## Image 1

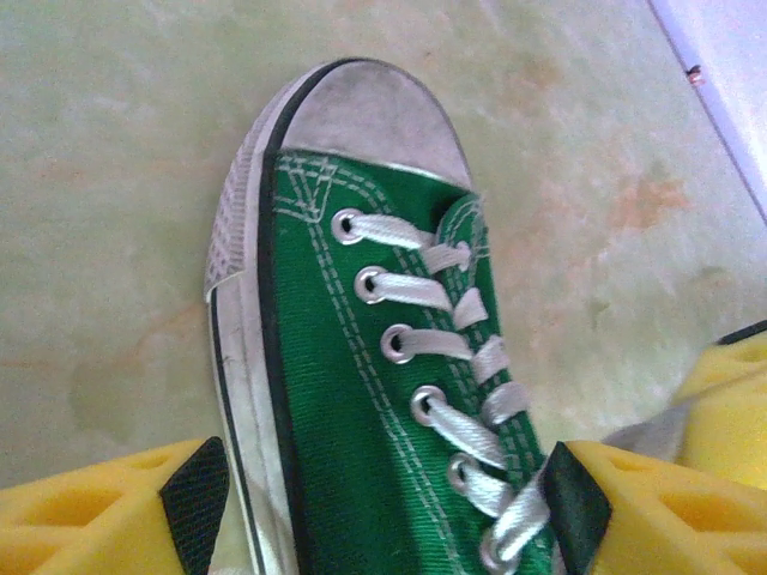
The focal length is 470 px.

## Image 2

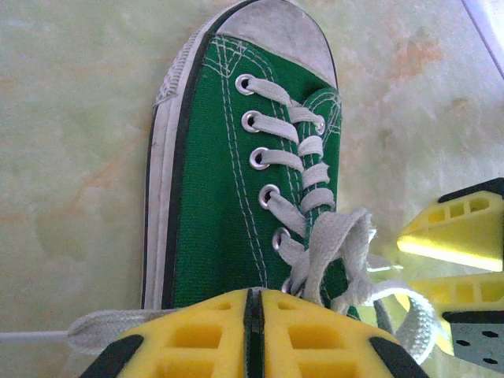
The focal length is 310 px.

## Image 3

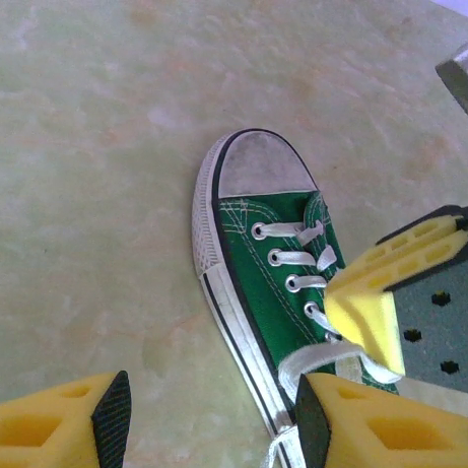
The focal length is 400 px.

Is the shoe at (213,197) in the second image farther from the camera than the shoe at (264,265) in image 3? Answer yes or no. No
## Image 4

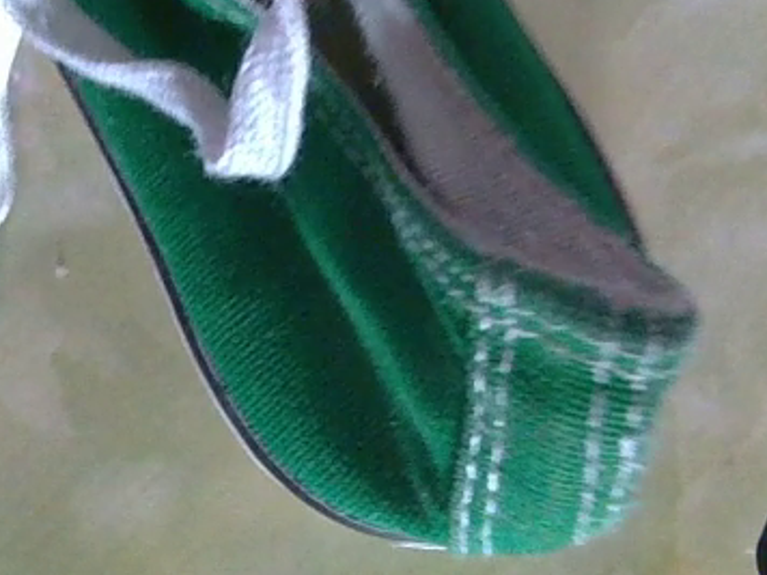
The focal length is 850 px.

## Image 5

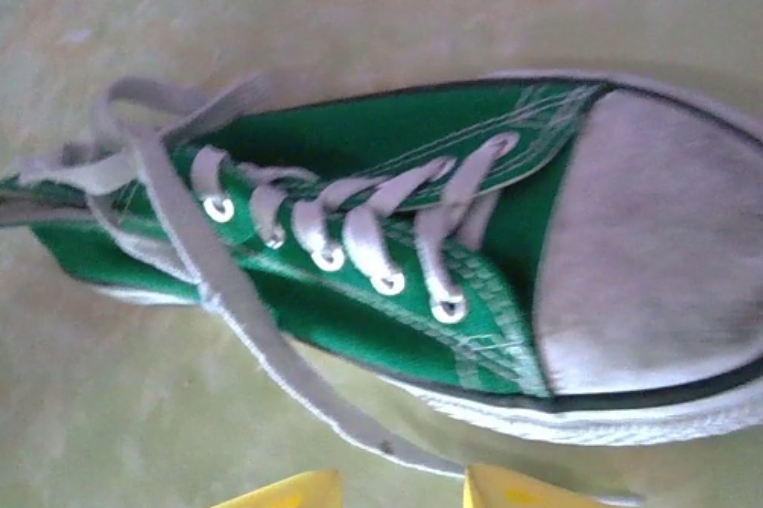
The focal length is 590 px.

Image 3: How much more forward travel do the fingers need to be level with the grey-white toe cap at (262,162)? 0.160 metres
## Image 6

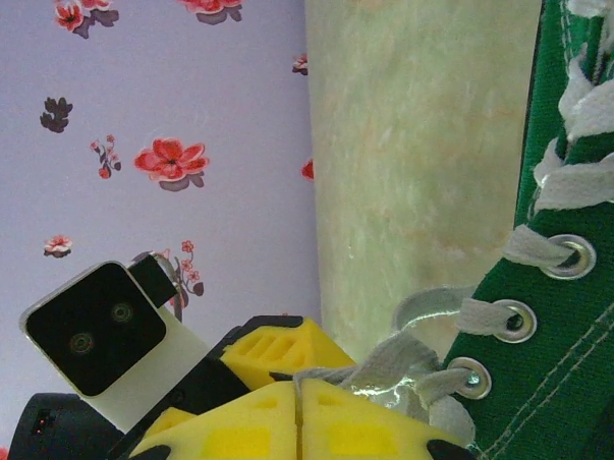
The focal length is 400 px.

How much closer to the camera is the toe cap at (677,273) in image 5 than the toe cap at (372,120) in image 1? 0.025 metres
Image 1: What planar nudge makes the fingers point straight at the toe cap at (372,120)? Left by 0.006 metres, up by 0.048 metres
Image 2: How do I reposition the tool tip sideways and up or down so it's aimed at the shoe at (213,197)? Left by 0.016 metres, up by 0.015 metres
